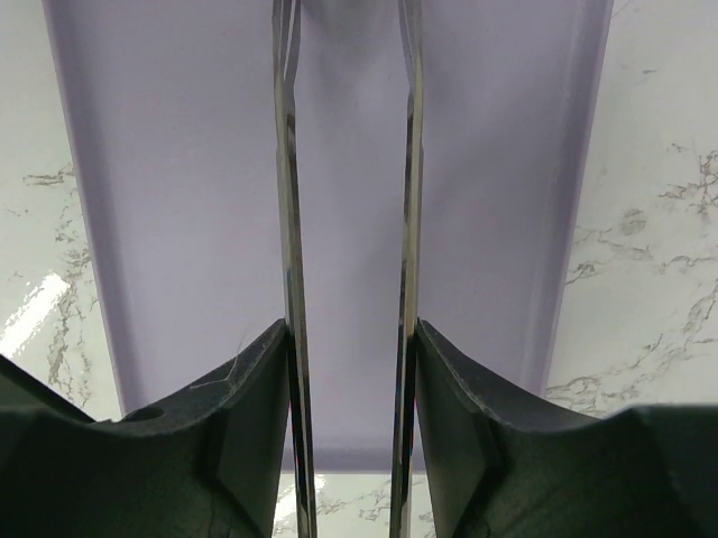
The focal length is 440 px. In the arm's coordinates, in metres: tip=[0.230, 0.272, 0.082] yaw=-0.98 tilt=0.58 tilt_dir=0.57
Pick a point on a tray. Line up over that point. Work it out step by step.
Tray: at (165, 79)
Spot straight below the gripper: (350, 271)
Error right in the picture ≈ -0.079 m
Error up in the picture ≈ 0.089 m
Picture right, in the arm's axes = (cos(yaw), sin(yaw)) = (cos(-0.98), sin(-0.98)) = (0.557, -0.830)
Picture up, in the arm's axes = (-sin(yaw), cos(yaw)) = (0.830, 0.557)
Move = error right × picture right + error up × picture up = -0.079 × (0.557, -0.830) + 0.089 × (0.830, 0.557) = (0.030, 0.115) m
New position = tip + move = (0.230, 0.272) + (0.030, 0.115) = (0.260, 0.387) m
Length of the move = √(0.030² + 0.115²) = 0.119 m
Lined up before the move (within 0.02 m)? 0.119 ≥ 0.02, so no
